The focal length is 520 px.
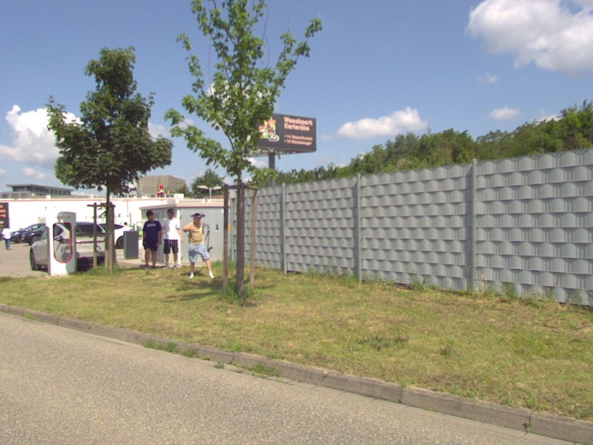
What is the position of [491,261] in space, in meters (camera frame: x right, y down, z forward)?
(2.95, 0.58, 8.25)

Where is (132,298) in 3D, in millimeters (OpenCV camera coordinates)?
(-3202, 1427, 9821)

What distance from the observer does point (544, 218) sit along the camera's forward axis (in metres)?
7.62

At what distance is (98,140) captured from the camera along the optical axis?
12248 millimetres

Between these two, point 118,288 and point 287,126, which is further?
point 287,126

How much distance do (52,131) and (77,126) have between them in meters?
1.06

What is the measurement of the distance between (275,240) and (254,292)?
3.99 meters

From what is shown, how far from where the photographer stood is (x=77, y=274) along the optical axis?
1352 cm

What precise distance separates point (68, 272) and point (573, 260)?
11654 mm

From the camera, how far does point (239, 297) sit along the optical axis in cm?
855

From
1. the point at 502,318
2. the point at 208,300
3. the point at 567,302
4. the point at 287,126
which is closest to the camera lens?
the point at 502,318

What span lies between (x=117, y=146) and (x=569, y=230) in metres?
9.24

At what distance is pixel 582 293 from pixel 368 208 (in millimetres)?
4034

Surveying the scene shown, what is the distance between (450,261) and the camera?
8.84 m

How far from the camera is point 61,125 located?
12.1m

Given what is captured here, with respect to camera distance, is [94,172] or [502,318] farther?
[94,172]

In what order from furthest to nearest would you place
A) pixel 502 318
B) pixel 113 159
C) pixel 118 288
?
pixel 113 159 > pixel 118 288 > pixel 502 318

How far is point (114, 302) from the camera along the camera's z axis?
9.37 m

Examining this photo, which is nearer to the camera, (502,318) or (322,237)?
(502,318)

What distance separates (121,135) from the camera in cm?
1210

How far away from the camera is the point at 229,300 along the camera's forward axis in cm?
870

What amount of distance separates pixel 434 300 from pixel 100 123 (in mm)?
8436

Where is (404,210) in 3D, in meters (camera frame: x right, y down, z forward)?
(1.93, -0.22, 9.63)
